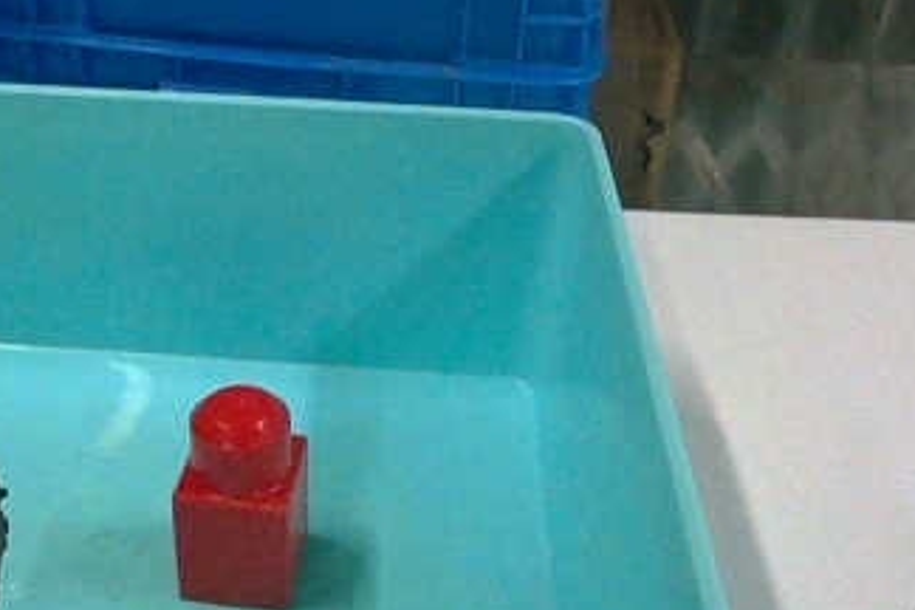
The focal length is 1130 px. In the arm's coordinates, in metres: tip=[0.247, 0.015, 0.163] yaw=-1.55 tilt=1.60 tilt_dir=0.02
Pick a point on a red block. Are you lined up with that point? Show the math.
Red block: pixel (247, 498)
Spot straight below the gripper: below the picture
Offset right in the picture ≈ -0.042 m
Offset up in the picture ≈ 0.144 m
Picture right, in the arm's axes = (cos(yaw), sin(yaw)) = (cos(-1.55), sin(-1.55)) = (0.021, -1.000)
Picture up, in the arm's axes = (-sin(yaw), cos(yaw)) = (1.000, 0.021)
Move = offset right * picture right + offset up * picture up = -0.042 * (0.021, -1.000) + 0.144 * (1.000, 0.021) = (0.143, 0.045) m
Target = tip + move = (0.247, 0.015) + (0.143, 0.045) = (0.390, 0.060) m
Distance to move = sqrt(0.143^2 + 0.045^2) = 0.150 m
Lined up (within 0.02 m)? 0.150 >= 0.02, so no
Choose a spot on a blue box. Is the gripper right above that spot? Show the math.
Blue box: pixel (662, 475)
Spot straight below the gripper: below the picture
Offset right in the picture ≈ 0.046 m
Offset up in the picture ≈ 0.094 m
Picture right, in the arm's axes = (cos(yaw), sin(yaw)) = (cos(-1.55), sin(-1.55)) = (0.021, -1.000)
Picture up, in the arm's axes = (-sin(yaw), cos(yaw)) = (1.000, 0.021)
Move = offset right * picture right + offset up * picture up = 0.046 * (0.021, -1.000) + 0.094 * (1.000, 0.021) = (0.095, -0.044) m
Target = tip + move = (0.247, 0.015) + (0.095, -0.044) = (0.342, -0.029) m
Distance to move = sqrt(0.095^2 + (-0.044)^2) = 0.105 m
Lined up (within 0.02 m)? 0.105 >= 0.02, so no
